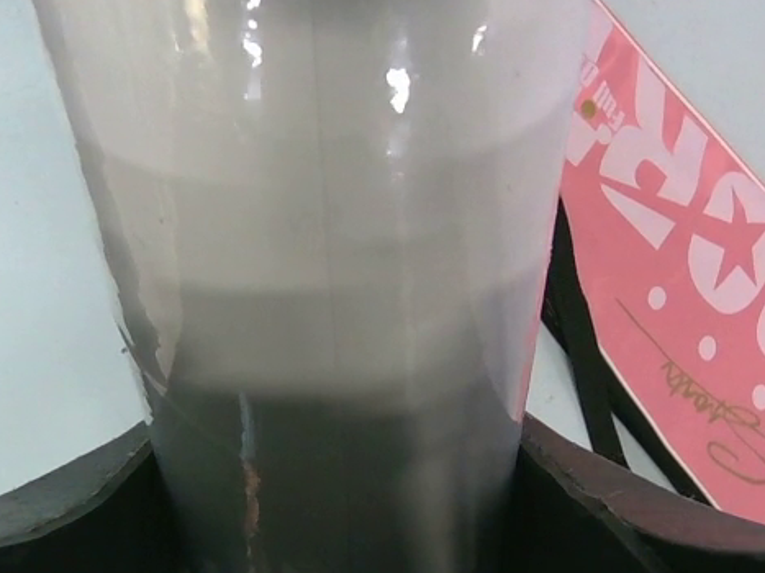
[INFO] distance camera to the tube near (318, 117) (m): 0.054
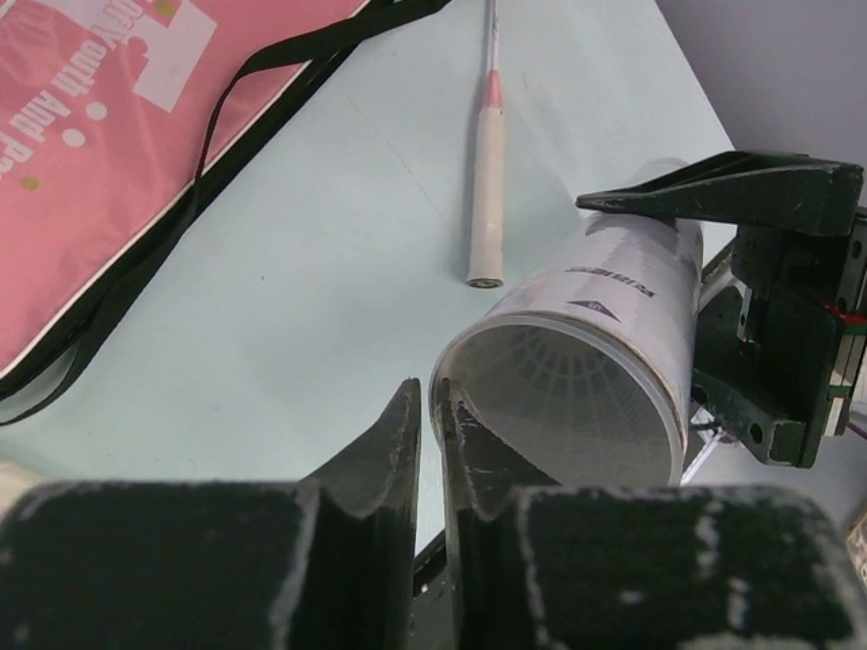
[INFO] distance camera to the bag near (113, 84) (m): 0.343
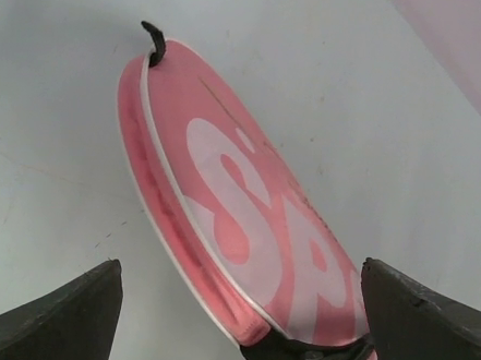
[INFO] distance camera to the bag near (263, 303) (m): 0.200
